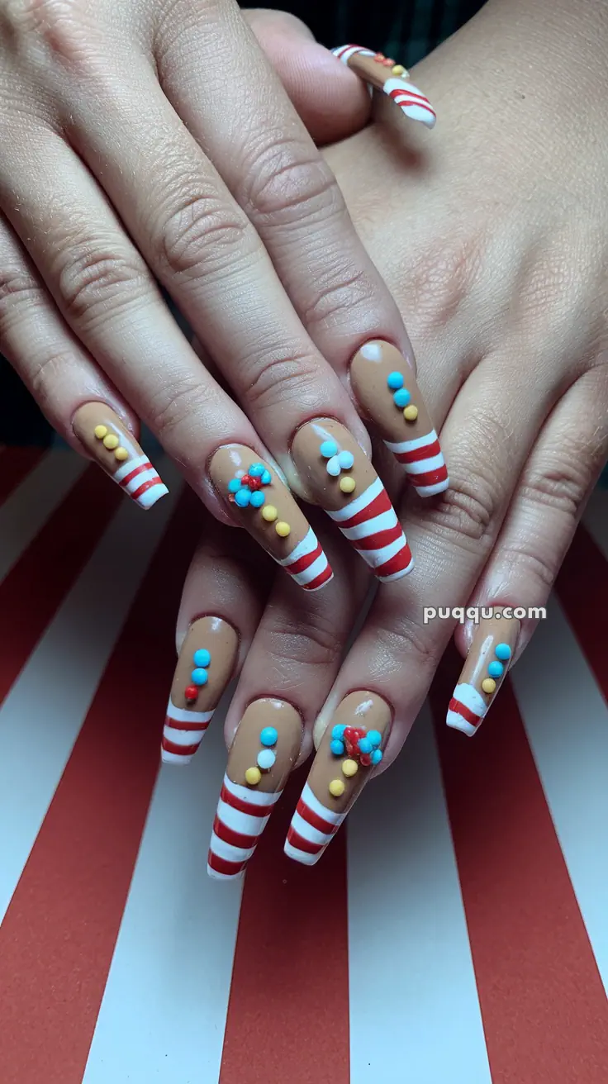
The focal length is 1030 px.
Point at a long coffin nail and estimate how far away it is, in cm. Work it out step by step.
Pixel: (253, 784)
Endpoints: (220, 879), (281, 701)
Apparent size = √((281 − 220)² + (879 − 701)²) = 188 px
Real size ≈ 3.8 cm
Depth = focal length × real size / apparent size = 1030 × 3.8 / 188 = 20.8 cm
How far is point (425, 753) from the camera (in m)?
0.251
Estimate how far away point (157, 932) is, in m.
0.214
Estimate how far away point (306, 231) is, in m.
0.211
